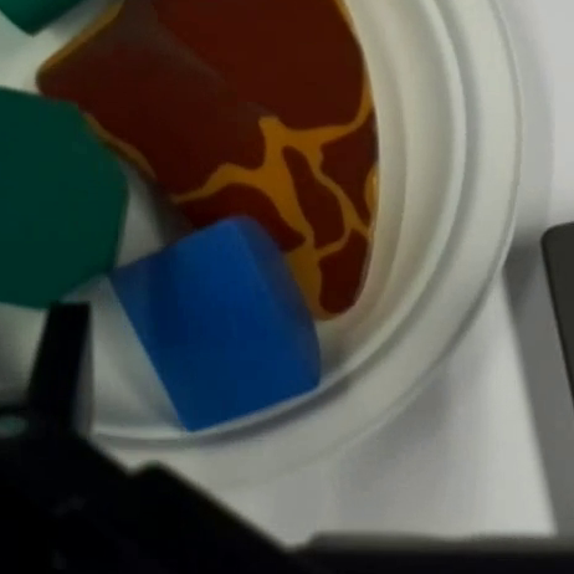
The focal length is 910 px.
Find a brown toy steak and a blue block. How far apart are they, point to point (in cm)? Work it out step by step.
Brown toy steak: at (259, 31), depth ≈ 18.7 cm
Blue block: at (221, 324), depth ≈ 16.9 cm
Offset in the image plane ≈ 5.9 cm
Depth offset = 18.7 - 16.9 = 1.8 cm
Straight-line distance = √(offset in the image plane² + depth offset²) = √(5.9² + 1.8²) = 6.2 cm
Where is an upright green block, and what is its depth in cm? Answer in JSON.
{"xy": [18, 195], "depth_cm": 16.4}
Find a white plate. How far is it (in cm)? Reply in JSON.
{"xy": [480, 145], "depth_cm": 19.3}
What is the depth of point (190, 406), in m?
0.174
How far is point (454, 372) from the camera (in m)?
0.199
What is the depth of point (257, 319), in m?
0.167
